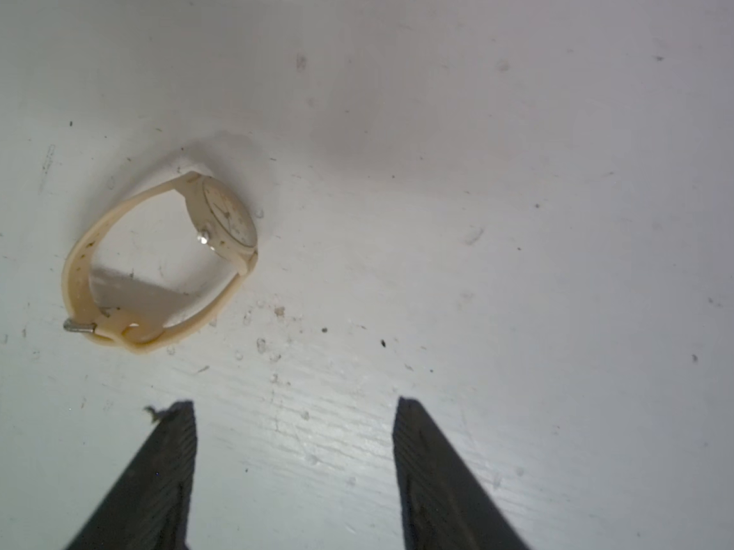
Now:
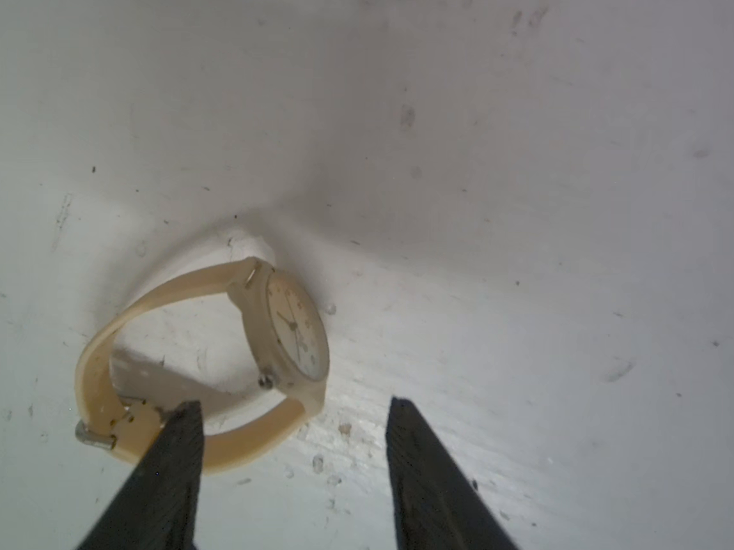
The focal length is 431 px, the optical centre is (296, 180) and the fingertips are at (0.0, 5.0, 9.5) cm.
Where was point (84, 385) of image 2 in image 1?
[68, 289]
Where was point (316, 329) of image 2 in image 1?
[248, 225]
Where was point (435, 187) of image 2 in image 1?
[326, 110]
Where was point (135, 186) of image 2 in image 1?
[103, 134]
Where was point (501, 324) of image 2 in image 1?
[385, 210]
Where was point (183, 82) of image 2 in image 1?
[136, 51]
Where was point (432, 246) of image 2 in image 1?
[329, 155]
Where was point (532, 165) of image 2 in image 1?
[391, 87]
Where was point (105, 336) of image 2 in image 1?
[83, 245]
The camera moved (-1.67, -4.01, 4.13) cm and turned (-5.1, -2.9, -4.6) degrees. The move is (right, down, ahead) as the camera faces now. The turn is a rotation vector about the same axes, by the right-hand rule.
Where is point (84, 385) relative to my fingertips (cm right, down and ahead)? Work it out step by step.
Match in image 1: (68, 289)
Lens distortion: small
With the camera's turn undone = (68, 289) rotated by (5.1, 2.9, 4.6) degrees = (92, 230)
Parallax in y = 230 − 385 = -155 px
Pixels from centre = 230 − 180 = 50 px
Depth = (focal length × move down − pixels from centre × move ahead) / parallax = (431 × (-4.01) − 50 × 4.13) / (-155) = (-1728.31 − 206.5) / (-155) = -1934.81 / (-155) = 12.5 cm
Right of the camera ≈ -6.2 cm
Down from the camera ≈ 5.6 cm
From the fingertips = (right, down, depth) − fingertips = (-6.2, 5.6, 12.5) − (0.0, 5.0, 9.5) = (-6.2, 0.6, 3.0) cm
If I closed now, would that point be between the fingertips? no
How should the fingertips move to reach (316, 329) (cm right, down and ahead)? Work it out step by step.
Match in image 1: (248, 225)
Lens distortion: small
With the camera's turn undone = (248, 225) rotated by (5.1, 2.9, 4.6) degrees = (268, 183)
Parallax in y = 183 − 329 = -146 px
Pixels from centre = 183 − 180 = 3 px
Depth = (focal length × move down − pixels from centre × move ahead) / parallax = (431 × (-4.01) − 3 × 4.13) / (-146) = (-1728.31 − 12.39) / (-146) = -1740.7 / (-146) = 11.9 cm
Right of the camera ≈ 0.6 cm
Down from the camera ≈ 3.9 cm
From the fingertips = (right, down, depth) − fingertips = (0.6, 3.9, 11.9) − (0.0, 5.0, 9.5) = (0.6, -1.1, 2.4) cm
If I closed now, would that point be between the fingertips? no
